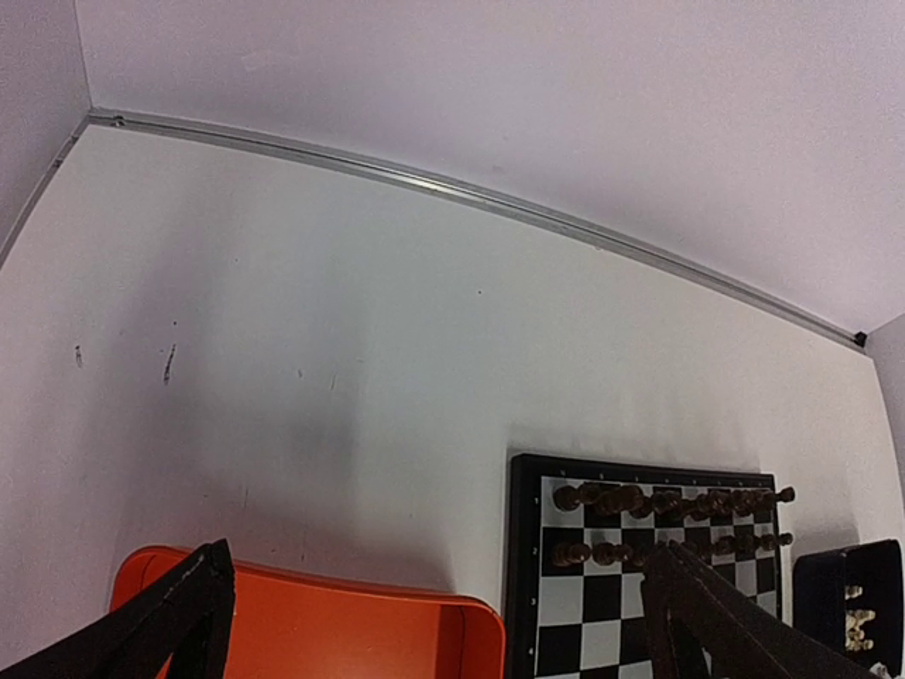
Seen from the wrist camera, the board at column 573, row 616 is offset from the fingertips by 8 cm to the right.
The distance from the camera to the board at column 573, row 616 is 26 cm.
